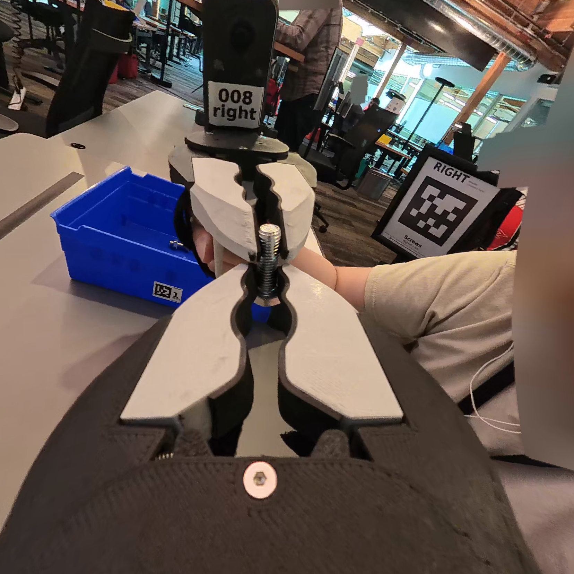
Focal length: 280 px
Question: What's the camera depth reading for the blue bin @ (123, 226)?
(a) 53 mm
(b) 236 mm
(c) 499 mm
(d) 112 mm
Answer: c

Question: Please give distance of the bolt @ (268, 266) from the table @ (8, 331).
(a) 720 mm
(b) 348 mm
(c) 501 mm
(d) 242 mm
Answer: b

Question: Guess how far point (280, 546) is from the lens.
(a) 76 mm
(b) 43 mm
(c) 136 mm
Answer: b

